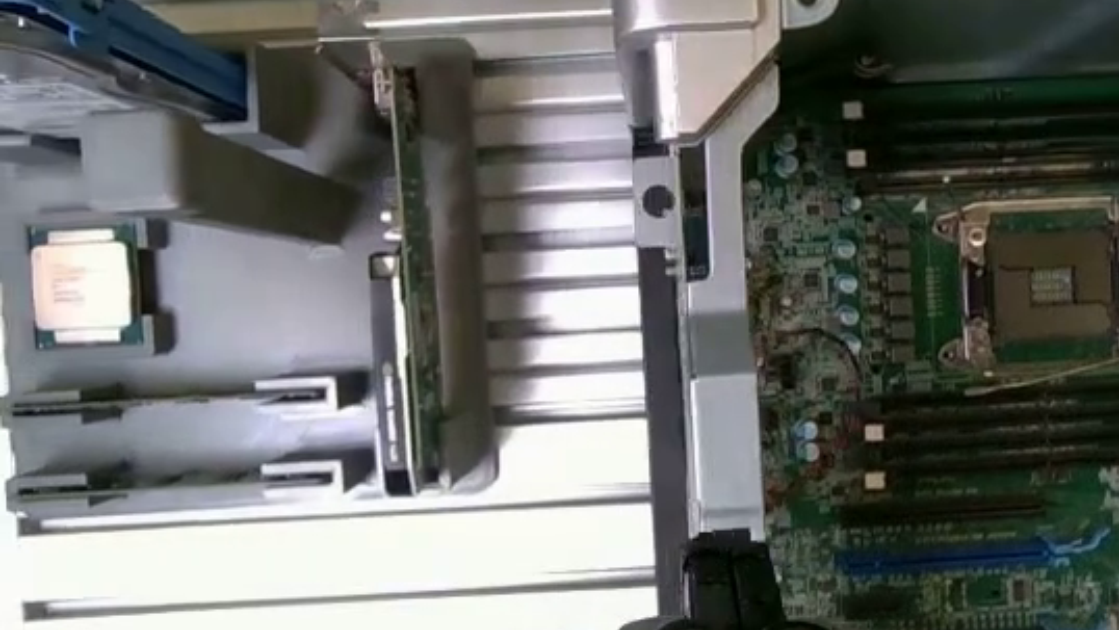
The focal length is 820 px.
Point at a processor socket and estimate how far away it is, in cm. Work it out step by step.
Location: (1061, 285)
Opposite edges: (1050, 200), (1057, 362)
Apparent span = sqrt((1057 - 1050)^2 + (362 - 200)^2) = 162 px
Physical span ≈ 7.2 cm
Distance = focal length * physical span / apparent span = 820 * 7.2 / 162 = 36.4 cm
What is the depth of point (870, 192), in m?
0.36
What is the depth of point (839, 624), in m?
0.36
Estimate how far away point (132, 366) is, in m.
0.36
